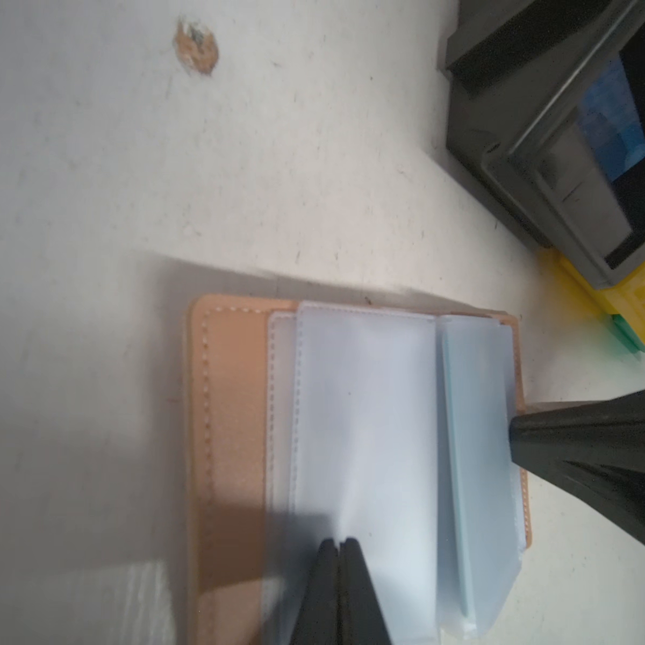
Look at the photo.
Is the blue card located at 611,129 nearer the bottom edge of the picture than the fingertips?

no

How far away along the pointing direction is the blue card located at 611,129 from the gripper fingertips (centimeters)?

10.9 centimeters

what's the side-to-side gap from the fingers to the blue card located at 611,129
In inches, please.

right: 4.7 inches

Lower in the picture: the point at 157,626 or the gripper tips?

the point at 157,626

